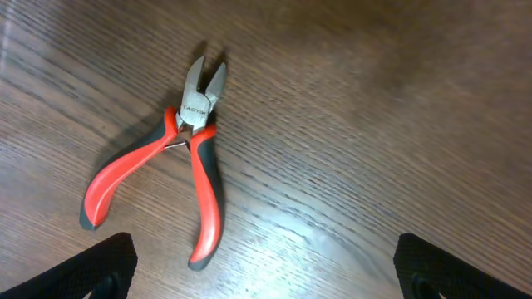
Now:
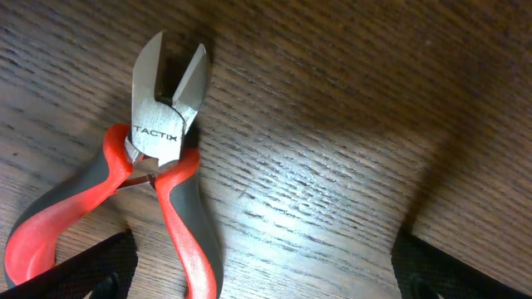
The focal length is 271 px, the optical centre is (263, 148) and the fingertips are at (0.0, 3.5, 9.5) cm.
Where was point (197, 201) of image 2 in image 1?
[212, 158]
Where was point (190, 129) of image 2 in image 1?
[212, 110]
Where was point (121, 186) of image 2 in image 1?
[168, 145]
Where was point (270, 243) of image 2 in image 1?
[258, 199]
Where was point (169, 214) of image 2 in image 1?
[195, 160]
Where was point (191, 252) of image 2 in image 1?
[206, 193]
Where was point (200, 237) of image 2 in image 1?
[213, 183]
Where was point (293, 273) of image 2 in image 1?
[275, 227]
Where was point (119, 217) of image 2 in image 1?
[158, 174]
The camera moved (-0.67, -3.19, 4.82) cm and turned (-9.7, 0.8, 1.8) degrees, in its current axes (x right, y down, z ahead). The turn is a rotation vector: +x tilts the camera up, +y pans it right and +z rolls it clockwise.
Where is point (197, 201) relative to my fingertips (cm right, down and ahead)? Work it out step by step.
Same point in image 1: (212, 158)
Lens distortion: small
Corrected for the turn = (212, 158) rotated by (9.7, -0.8, -1.8) degrees = (207, 114)
Shift in y = 114 - 201 = -87 px
Pixels from centre = 114 - 148 = -34 px
Depth = (focal length × move down - pixels from centre × move ahead) / shift = (271 × (-3.19) - (-34) × 4.82) / (-87) = (-864.49 - (-163.88)) / (-87) = -700.61 / (-87) = 8.1 cm
Right of the camera = (x - centre x) × depth / focal length = (197 - 263) × 8.1 / 271 = -2.0 cm
Down from the camera = (y - centre y) × depth / focal length = (201 - 148) × 8.1 / 271 = 1.6 cm
Offset = (right, down, depth) - fingertips = (-2.0, 1.6, 8.1) - (0.0, 3.5, 9.5) = (-2.0, -1.9, -1.4) cm
Between the fingers? no
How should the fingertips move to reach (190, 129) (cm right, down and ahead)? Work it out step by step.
Same point in image 1: (212, 110)
Lens distortion: small
Corrected for the turn = (212, 110) rotated by (9.7, -0.8, -1.8) degrees = (204, 63)
Shift in y = 63 - 129 = -66 px
Pixels from centre = 63 - 148 = -85 px
Depth = (focal length × move down - pixels from centre × move ahead) / shift = (271 × (-3.19) - (-85) × 4.82) / (-66) = (-864.49 - (-409.7)) / (-66) = -454.79 / (-66) = 6.9 cm
Right of the camera = (x - centre x) × depth / focal length = (190 - 263) × 6.9 / 271 = -1.9 cm
Down from the camera = (y - centre y) × depth / focal length = (129 - 148) × 6.9 / 271 = -0.5 cm
Offset = (right, down, depth) - fingertips = (-1.9, -0.5, 6.9) - (0.0, 3.5, 9.5) = (-1.9, -4.0, -2.6) cm
Between the fingers? no
